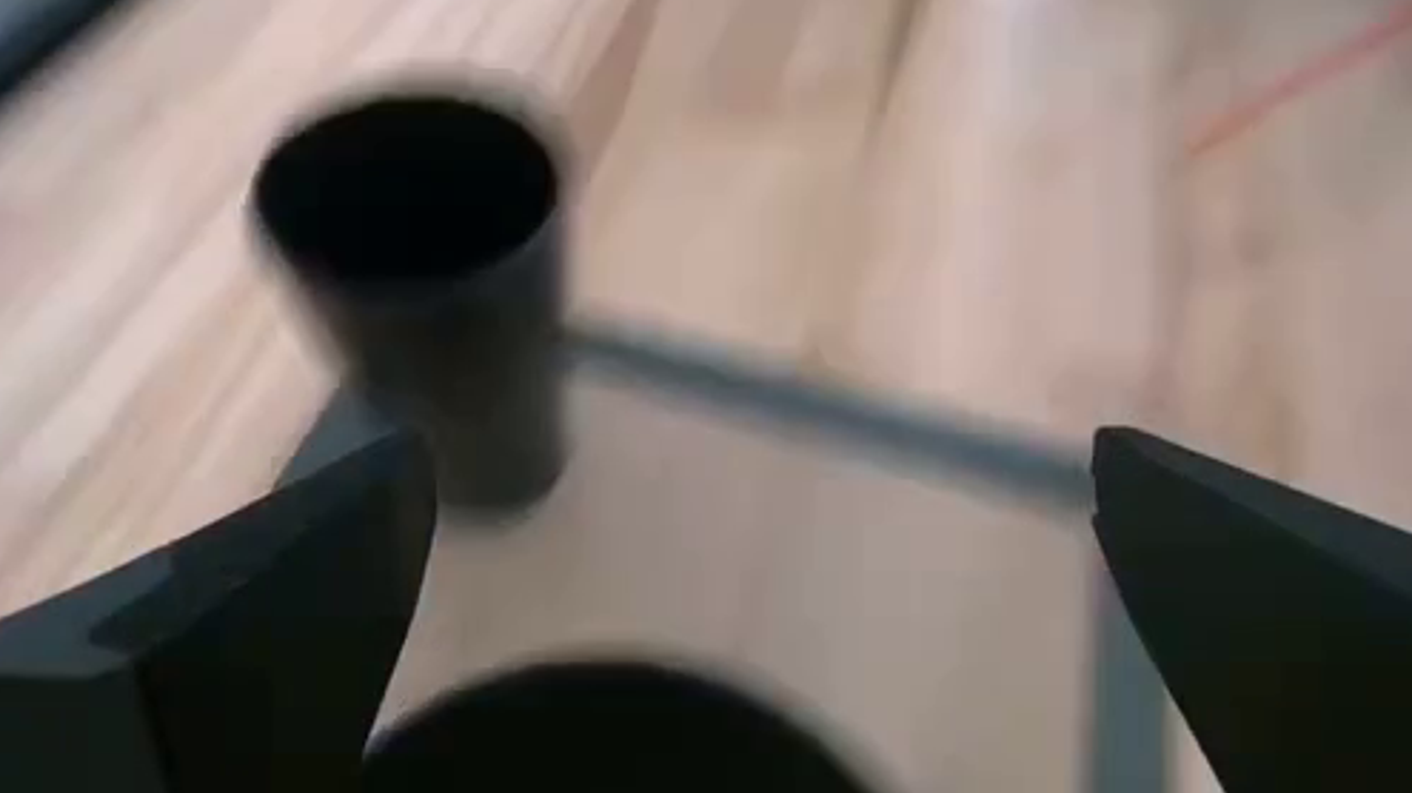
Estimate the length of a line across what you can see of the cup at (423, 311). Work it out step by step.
Physical span ≈ 5.9 cm
Edges: (343, 358), (560, 232)
Span in pixels = √((560 - 343)² + (358 - 232)²) = 251 px
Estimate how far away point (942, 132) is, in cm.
44.7
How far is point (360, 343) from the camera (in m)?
0.212
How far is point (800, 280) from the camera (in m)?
0.386
